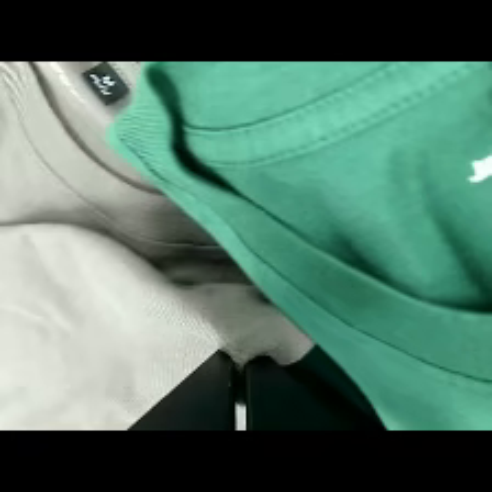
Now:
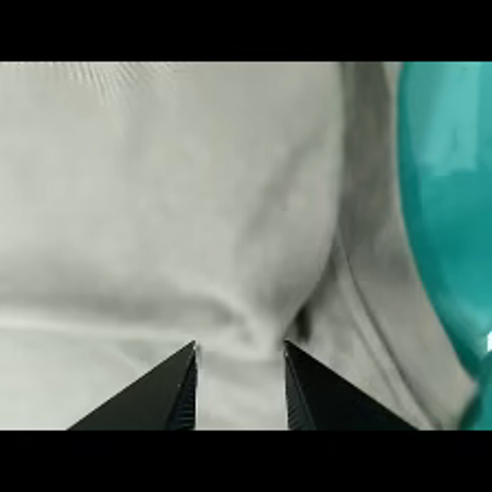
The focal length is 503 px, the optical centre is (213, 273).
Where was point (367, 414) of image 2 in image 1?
on the gripper
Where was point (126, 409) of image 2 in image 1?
on the gripper
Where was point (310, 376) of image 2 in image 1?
on the gripper
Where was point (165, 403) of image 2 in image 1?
on the gripper
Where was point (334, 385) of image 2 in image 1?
on the gripper
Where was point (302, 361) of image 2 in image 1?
on the gripper
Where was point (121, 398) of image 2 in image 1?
on the gripper
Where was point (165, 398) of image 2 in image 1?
on the gripper
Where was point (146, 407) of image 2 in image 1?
on the gripper
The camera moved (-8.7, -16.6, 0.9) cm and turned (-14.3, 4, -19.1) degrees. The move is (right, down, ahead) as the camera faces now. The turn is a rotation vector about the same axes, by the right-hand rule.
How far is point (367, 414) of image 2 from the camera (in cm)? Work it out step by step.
In image 1: it moves with the camera, so can't triangulate
Estimated depth ≈ 11.1 cm
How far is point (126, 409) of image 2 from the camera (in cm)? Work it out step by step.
In image 1: it moves with the camera, so can't triangulate
Estimated depth ≈ 11.6 cm
